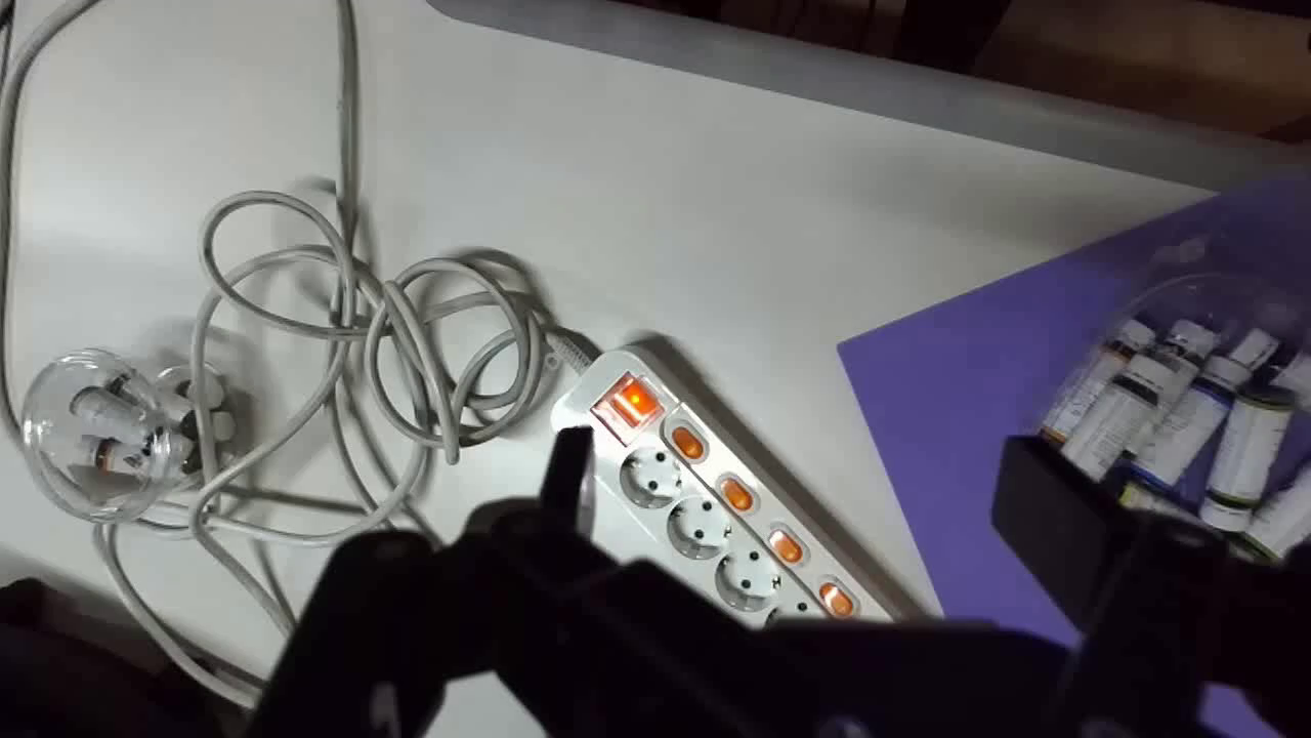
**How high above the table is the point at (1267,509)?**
~0.031 meters

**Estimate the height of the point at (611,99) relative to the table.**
~0.000 meters

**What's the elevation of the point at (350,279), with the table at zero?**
~0.018 meters

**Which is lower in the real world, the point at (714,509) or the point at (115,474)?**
the point at (714,509)

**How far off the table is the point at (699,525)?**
~0.023 meters

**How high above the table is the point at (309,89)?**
~0.000 meters

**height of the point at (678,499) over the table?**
~0.040 meters

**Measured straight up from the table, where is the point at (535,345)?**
~0.023 meters

